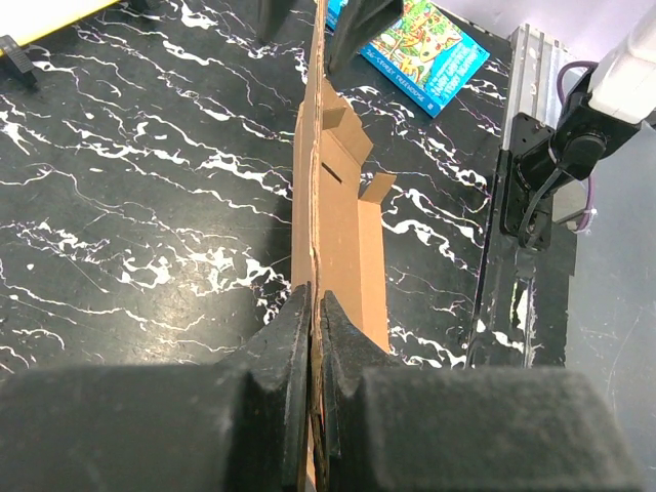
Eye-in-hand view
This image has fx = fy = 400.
The scene depth at the metal rail seen at (520, 90) is 59.5 cm.
The distance from the camera to the point at (640, 321) is 51.4 cm.
Depth comparison of the point at (77, 86) and the point at (454, 186): the farther is the point at (454, 186).
